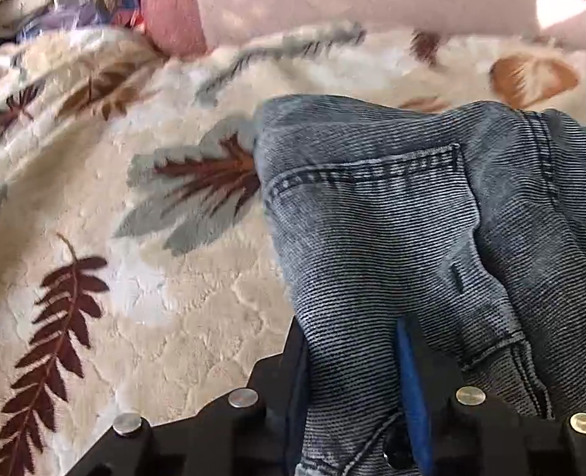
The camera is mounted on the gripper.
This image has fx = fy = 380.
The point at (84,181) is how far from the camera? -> 0.291 meters
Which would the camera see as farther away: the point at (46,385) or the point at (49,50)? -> The point at (49,50)
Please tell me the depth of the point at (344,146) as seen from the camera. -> 0.131 meters
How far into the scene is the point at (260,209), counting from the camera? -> 0.253 meters
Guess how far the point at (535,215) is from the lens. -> 0.112 meters
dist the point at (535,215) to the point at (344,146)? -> 0.073 meters
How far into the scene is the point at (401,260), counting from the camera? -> 0.118 meters
